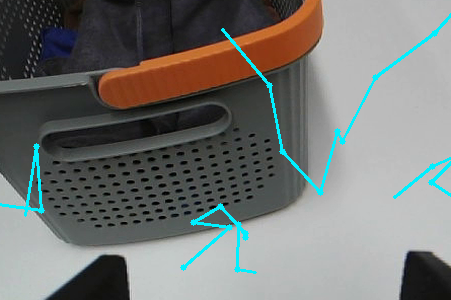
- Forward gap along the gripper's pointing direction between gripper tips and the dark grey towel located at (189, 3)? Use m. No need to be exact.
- Approx. 0.43 m
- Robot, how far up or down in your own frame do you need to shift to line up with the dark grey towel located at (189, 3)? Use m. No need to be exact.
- Up: 0.04 m
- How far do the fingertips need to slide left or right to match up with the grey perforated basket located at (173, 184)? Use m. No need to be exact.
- Left: 0.06 m
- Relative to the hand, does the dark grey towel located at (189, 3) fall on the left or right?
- Left
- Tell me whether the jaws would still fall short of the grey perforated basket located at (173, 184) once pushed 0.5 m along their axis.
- No
